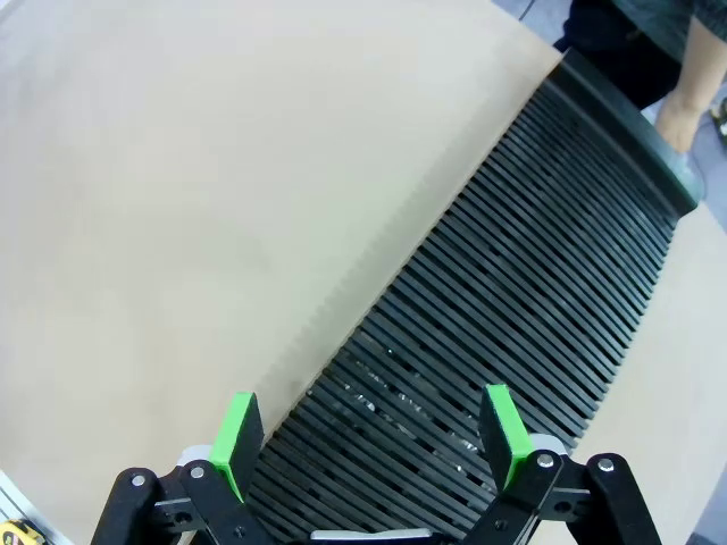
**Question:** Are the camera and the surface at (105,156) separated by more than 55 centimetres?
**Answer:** no

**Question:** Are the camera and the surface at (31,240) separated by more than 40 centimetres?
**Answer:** no

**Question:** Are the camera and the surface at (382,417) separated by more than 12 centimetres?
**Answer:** yes

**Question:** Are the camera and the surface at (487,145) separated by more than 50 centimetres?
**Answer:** no

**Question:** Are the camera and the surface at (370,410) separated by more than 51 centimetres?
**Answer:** no

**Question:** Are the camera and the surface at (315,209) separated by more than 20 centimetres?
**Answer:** yes

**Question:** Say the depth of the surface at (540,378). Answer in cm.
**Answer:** 24.9 centimetres

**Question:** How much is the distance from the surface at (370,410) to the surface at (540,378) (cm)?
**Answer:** 11.4 centimetres

